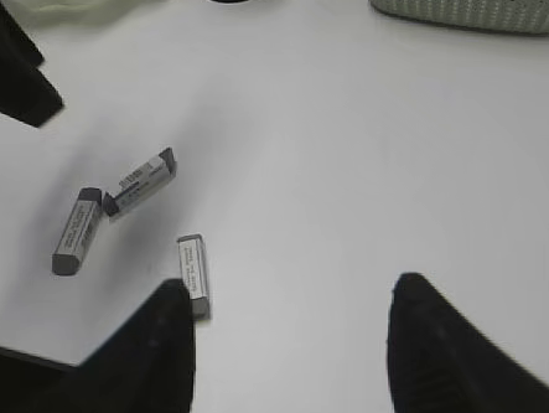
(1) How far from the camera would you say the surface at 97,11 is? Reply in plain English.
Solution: The depth of the surface at 97,11 is 22.3 in.
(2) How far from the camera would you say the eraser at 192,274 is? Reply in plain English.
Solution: The depth of the eraser at 192,274 is 14.9 in.
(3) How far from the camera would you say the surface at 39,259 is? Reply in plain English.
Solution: The depth of the surface at 39,259 is 16.2 in.
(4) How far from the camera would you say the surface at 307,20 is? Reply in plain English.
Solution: The depth of the surface at 307,20 is 20.8 in.
